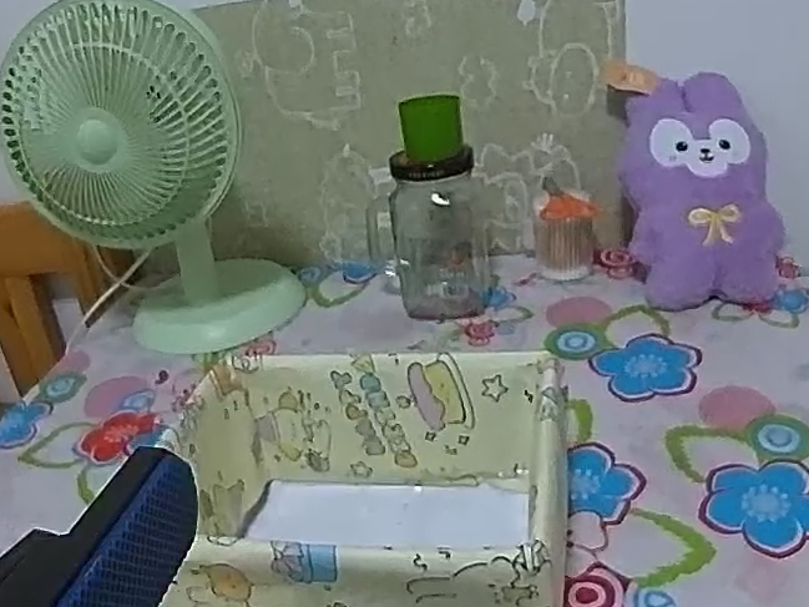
What vertical direction in the picture is the cream printed fabric storage box at pixel (473, 421) from the purple plush rabbit, up or down?
Answer: down
The cream printed fabric storage box at pixel (473, 421) stays put; if you carried the purple plush rabbit there, would you move it right or left across the image?
Answer: left
Would the robot find the purple plush rabbit too wide for its fingers, which open to 6.5 cm?
Answer: yes
